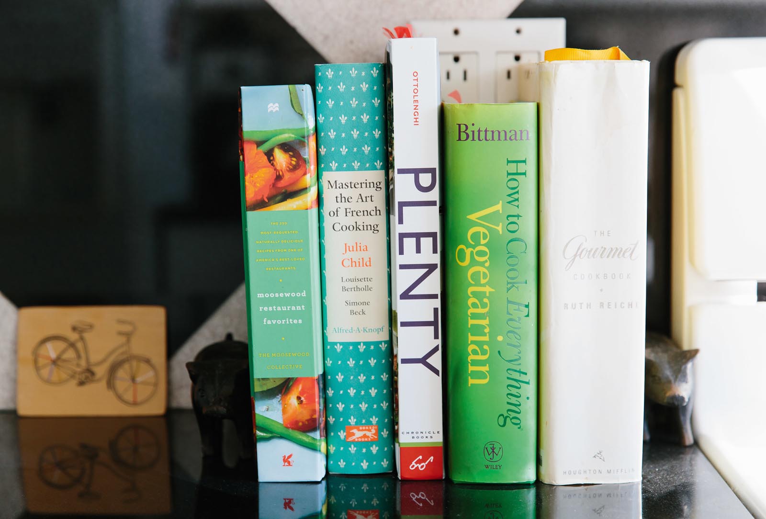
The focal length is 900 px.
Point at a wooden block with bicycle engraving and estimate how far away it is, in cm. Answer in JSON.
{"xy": [91, 361], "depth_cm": 70.0}
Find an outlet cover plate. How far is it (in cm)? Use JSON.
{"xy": [490, 53], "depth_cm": 65.4}
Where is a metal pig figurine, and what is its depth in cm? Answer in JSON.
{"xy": [223, 395], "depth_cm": 59.7}
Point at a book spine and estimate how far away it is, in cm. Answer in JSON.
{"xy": [417, 253], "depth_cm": 55.2}
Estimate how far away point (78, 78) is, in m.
0.690
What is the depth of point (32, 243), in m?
0.706
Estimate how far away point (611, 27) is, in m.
0.654
